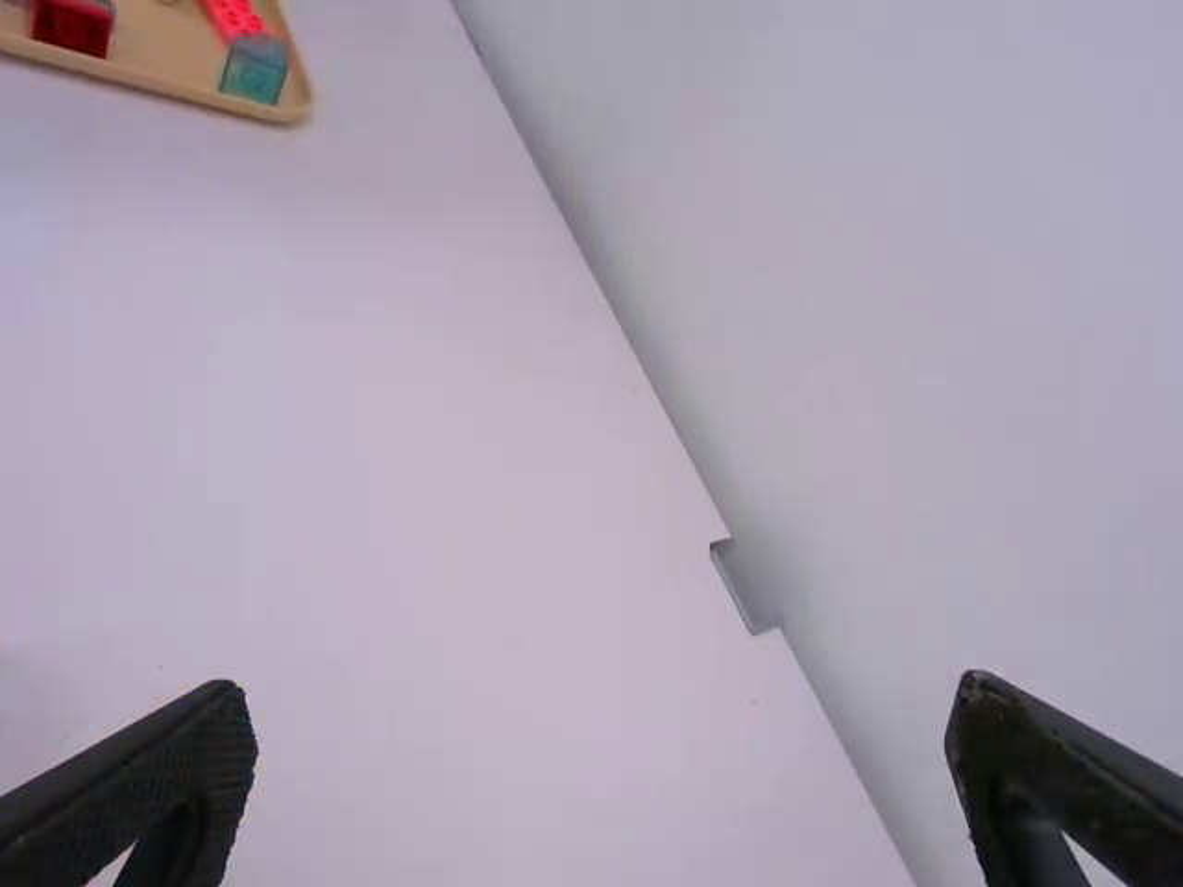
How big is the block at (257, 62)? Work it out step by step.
Physical span ≈ 3.8 cm
Edges: (248, 97), (265, 35)
Span in the image = sqrt((265 - 248)^2 + (97 - 35)^2) = 64 px
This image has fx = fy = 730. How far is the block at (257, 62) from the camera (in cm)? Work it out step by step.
Distance from the camera = focal length * physical span / span in the image = 730 * 3.8 / 64 = 43.3 cm
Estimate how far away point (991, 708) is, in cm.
8.5
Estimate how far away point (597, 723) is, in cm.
35.3
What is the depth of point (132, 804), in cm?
7.2
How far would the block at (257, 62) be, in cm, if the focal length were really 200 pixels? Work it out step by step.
Distance from the camera = focal length * physical span / span in the image = 200 * 3.8 / 64 = 11.9 cm
